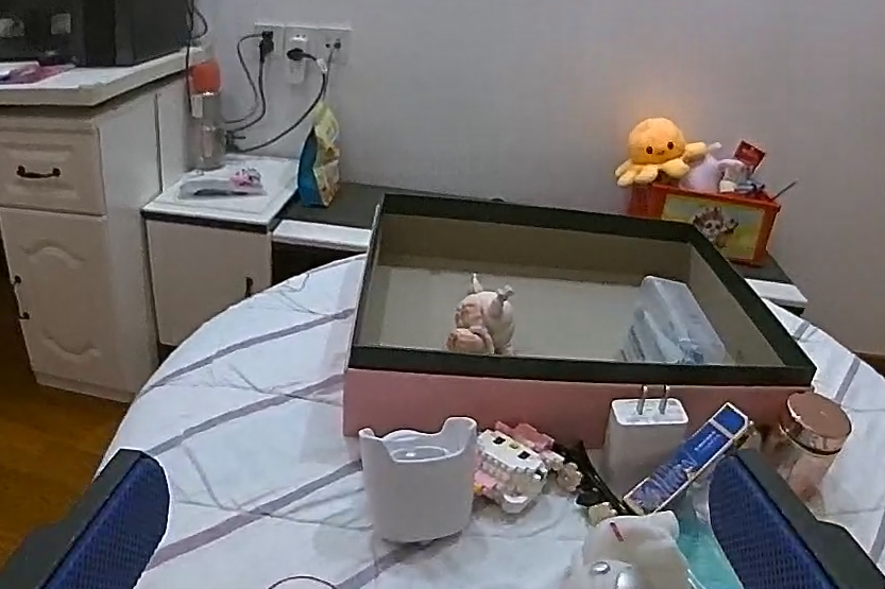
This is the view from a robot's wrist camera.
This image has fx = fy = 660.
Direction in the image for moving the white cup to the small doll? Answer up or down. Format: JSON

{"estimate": "up"}

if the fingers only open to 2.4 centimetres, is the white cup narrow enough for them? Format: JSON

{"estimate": false}

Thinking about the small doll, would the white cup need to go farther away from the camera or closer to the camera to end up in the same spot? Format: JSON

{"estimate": "farther"}

